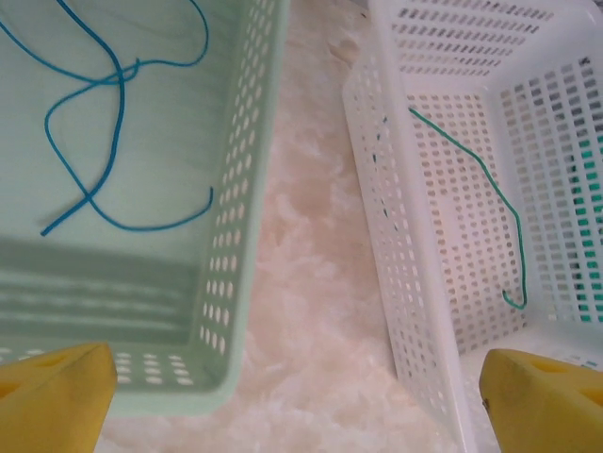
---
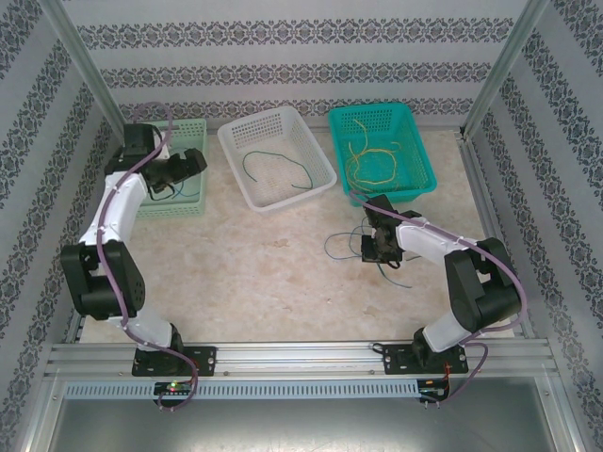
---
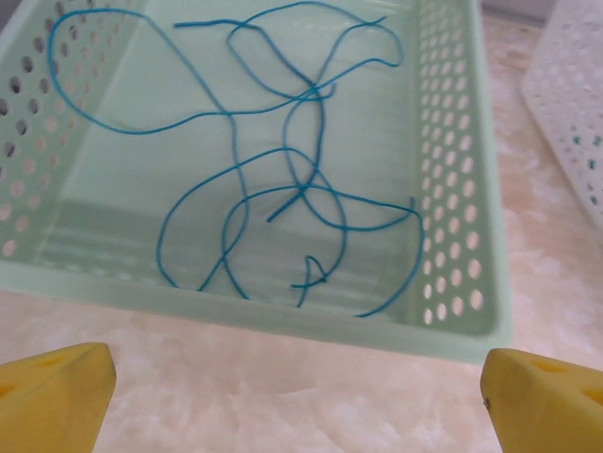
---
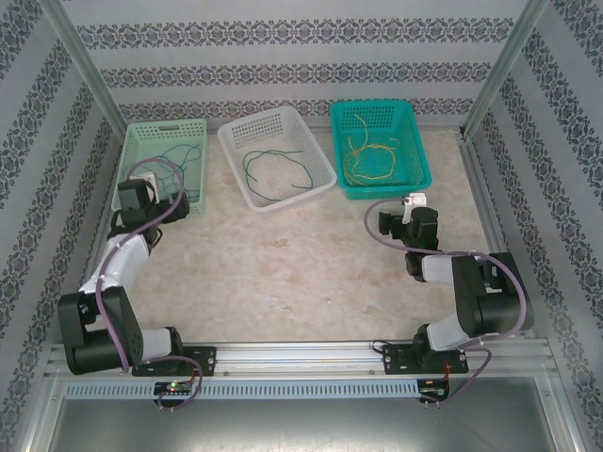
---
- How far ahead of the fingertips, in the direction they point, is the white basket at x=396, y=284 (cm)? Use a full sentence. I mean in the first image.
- Looking down the gripper's axis, the fingertips are behind the white basket at x=396, y=284 by 16cm.
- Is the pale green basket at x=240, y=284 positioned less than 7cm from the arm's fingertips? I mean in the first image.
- no
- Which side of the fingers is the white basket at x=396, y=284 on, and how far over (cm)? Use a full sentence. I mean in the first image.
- The lateral move that lines the hand up with the white basket at x=396, y=284 is 7cm right.
